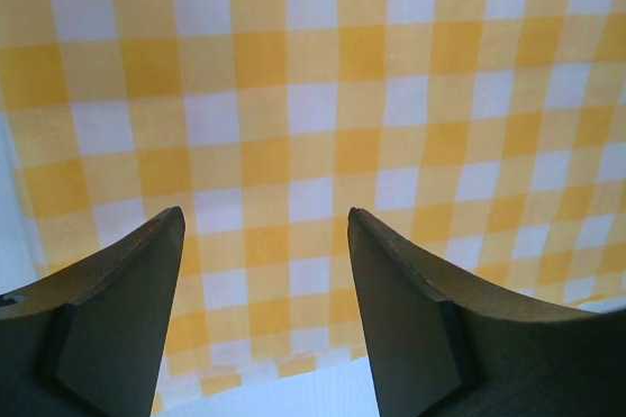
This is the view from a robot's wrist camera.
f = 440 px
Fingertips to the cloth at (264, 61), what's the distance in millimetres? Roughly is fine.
88 mm
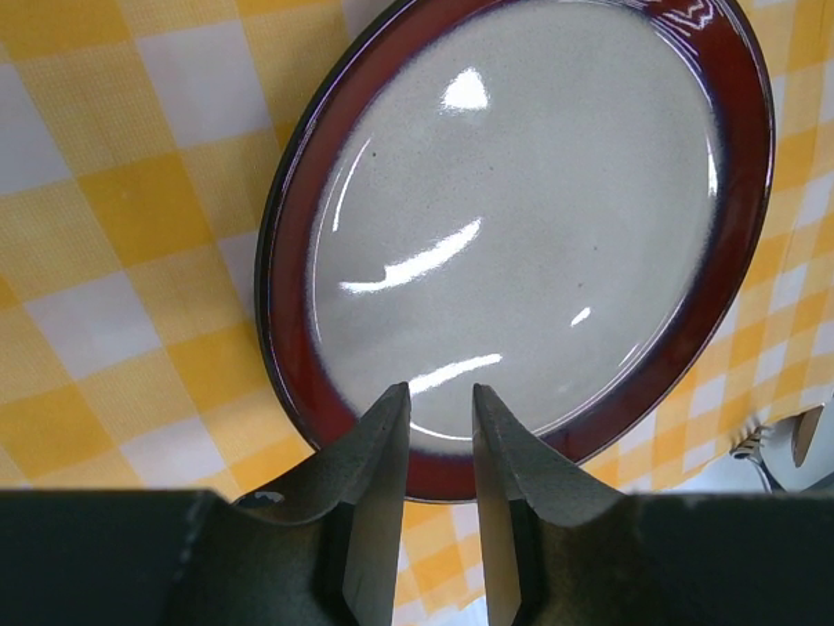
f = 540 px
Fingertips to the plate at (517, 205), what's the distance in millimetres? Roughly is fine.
73 mm
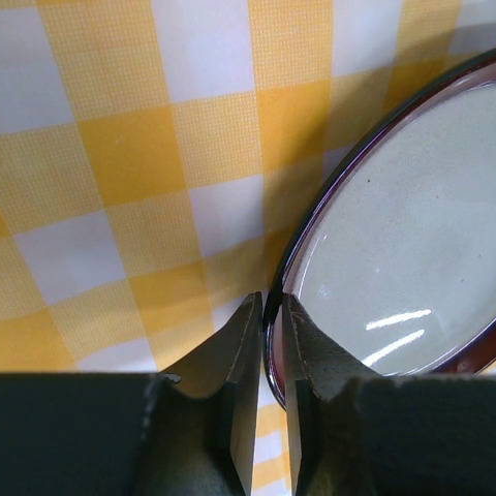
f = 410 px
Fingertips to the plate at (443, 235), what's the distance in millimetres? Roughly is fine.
85 mm
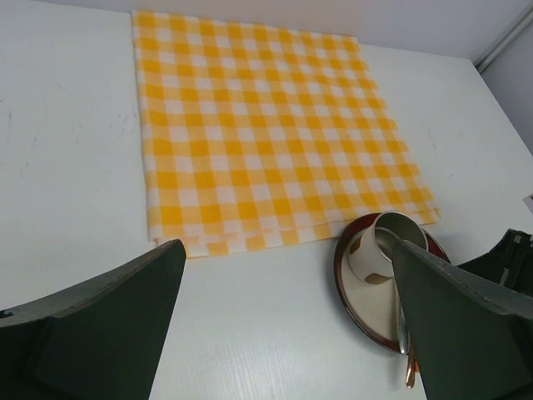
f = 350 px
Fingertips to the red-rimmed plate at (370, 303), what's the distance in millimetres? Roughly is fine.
349 mm
